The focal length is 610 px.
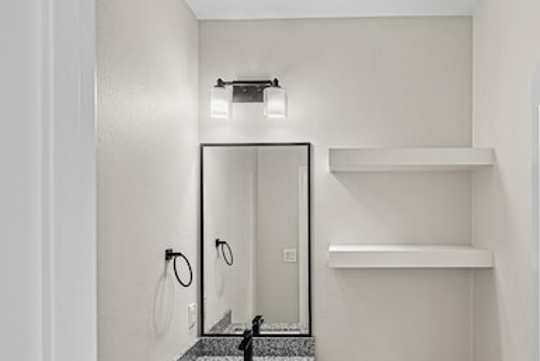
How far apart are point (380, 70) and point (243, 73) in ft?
2.26

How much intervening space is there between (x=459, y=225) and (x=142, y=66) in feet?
5.64

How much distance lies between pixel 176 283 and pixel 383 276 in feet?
3.43

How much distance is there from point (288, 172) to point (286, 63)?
542 mm

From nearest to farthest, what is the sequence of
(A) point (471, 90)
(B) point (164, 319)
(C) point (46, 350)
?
(C) point (46, 350) → (B) point (164, 319) → (A) point (471, 90)

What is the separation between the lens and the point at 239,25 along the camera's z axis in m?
3.11

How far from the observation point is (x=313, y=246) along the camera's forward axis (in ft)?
10.0

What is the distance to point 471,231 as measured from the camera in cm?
298

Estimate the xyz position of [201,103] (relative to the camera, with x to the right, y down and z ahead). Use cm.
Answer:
(-34, -38, 312)

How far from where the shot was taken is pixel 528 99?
208 cm

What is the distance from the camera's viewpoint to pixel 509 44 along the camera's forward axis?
91.4 inches

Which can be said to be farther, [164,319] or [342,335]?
[342,335]

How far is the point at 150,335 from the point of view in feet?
7.37

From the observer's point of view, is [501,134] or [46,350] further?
[501,134]

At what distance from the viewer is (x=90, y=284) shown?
65cm

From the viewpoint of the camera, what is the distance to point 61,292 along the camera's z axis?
0.58 metres

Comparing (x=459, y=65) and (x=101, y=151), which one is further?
(x=459, y=65)

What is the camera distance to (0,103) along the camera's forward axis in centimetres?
52

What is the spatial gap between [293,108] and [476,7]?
1002 mm

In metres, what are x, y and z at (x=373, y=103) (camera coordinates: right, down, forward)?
(0.52, -0.39, 3.05)

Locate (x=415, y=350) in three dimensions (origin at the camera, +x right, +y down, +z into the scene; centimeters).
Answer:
(73, 85, 298)

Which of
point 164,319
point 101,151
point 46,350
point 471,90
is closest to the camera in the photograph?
point 46,350

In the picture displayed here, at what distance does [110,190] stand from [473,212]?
184 cm
